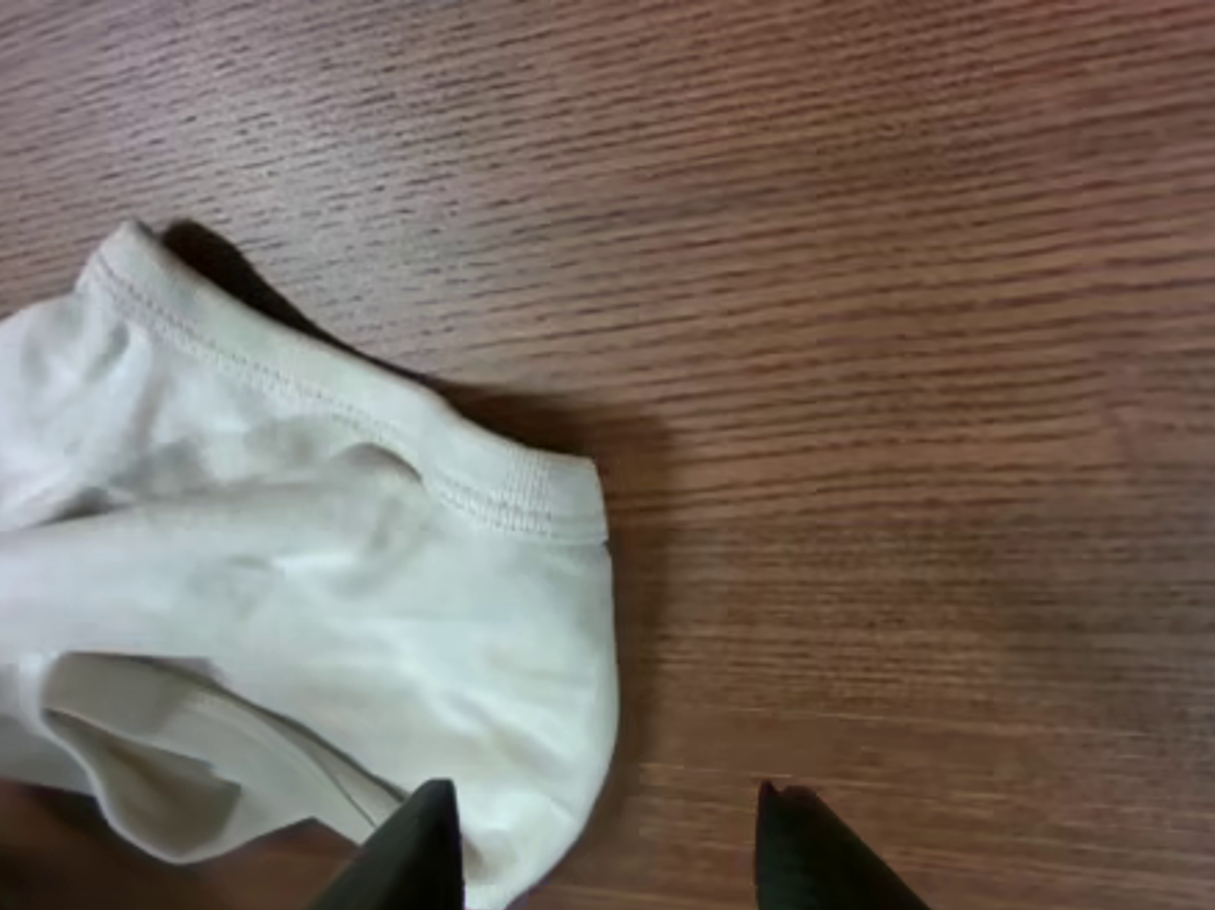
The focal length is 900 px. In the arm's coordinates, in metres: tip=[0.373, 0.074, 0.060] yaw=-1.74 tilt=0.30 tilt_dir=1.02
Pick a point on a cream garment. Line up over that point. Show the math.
Cream garment: at (225, 582)
Where the gripper would land: (743, 572)
Gap right in the image ≈ -0.107 m
Gap up in the image ≈ -0.013 m
Image right, in the arm's axes = (cos(yaw), sin(yaw)) = (cos(-1.74), sin(-1.74)) = (-0.168, -0.986)
Image up, in the arm's axes = (-sin(yaw), cos(yaw)) = (0.986, -0.168)
Move = gap right × image right + gap up × image up = -0.107 × (-0.168, -0.986) + (-0.013) × (0.986, -0.168) = (0.005, 0.108) m
Target = tip + move = (0.373, 0.074) + (0.005, 0.108) = (0.378, 0.182) m
Length of the move = √(0.005² + 0.108²) = 0.108 m
Lined up to begin with (within 0.02 m)? 0.108 ≥ 0.02, so no
